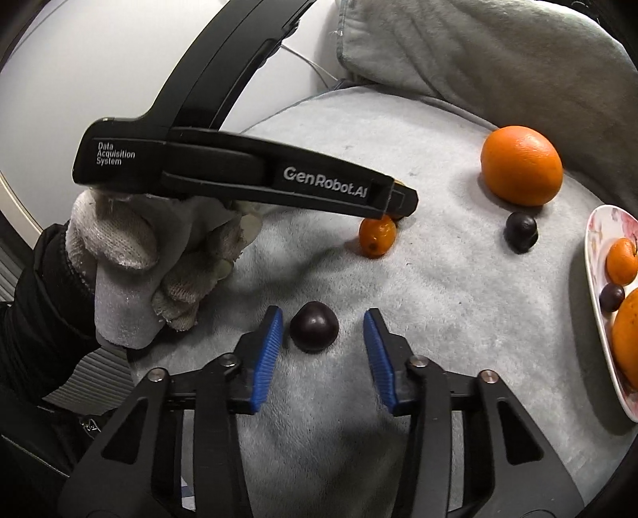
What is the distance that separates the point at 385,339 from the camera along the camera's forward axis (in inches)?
3.62

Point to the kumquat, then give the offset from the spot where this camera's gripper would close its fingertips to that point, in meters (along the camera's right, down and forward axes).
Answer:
(377, 237), offset (0.033, -0.045, 0.015)

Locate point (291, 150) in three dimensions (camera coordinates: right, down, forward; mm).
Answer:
(-9, -30, 69)

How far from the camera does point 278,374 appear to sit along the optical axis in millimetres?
117

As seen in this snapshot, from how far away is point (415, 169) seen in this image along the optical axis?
0.655 ft

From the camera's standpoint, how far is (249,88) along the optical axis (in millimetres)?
308

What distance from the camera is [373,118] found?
0.275 meters

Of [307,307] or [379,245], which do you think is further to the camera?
[379,245]

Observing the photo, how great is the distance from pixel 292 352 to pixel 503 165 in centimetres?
18.8

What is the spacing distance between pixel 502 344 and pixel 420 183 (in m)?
0.141

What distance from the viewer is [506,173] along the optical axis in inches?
5.32

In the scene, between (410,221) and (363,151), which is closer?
(410,221)

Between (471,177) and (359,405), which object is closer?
(359,405)

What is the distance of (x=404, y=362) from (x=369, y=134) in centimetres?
24.5

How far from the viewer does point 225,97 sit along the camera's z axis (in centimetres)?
6.5

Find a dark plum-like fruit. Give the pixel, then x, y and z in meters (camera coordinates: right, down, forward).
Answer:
(314,326), at (-0.003, 0.036, 0.114)

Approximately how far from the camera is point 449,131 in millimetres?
230

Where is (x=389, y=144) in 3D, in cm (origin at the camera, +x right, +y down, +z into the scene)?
(7.2, -11.2, 23.2)

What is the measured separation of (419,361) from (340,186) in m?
0.068
